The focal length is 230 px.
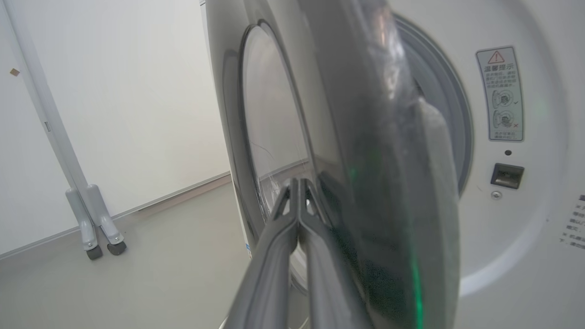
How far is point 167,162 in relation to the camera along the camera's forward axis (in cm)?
103.0

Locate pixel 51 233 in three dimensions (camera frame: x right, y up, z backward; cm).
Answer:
(-97.2, -27.8, -87.1)

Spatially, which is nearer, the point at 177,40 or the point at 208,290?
the point at 208,290

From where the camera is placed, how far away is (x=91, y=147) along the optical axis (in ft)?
2.89

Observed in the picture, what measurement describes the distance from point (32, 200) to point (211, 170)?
2.217ft

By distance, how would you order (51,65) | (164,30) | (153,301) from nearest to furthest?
(153,301) < (51,65) < (164,30)

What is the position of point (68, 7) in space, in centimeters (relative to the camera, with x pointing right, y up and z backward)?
(-78.8, 55.4, -74.6)

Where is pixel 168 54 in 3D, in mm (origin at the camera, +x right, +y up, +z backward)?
(-527, 467, -954)

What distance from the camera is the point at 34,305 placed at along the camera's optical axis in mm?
622

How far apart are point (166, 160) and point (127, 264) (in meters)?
0.45

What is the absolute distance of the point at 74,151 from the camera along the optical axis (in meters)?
0.85

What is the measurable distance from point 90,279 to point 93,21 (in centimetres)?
90.6

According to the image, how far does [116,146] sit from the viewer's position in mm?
920

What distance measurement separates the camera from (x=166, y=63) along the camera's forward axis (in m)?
0.96

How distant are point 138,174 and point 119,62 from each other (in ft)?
1.51

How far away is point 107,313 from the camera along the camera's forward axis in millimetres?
578

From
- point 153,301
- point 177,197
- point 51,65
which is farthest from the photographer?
point 177,197

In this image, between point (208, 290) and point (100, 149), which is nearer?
point (208, 290)

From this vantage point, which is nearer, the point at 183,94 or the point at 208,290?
the point at 208,290

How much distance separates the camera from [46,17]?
71.7 centimetres

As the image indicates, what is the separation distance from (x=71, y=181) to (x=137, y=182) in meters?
0.23

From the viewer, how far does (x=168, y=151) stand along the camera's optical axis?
40.44 inches

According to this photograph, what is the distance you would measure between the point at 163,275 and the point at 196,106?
71.1 centimetres
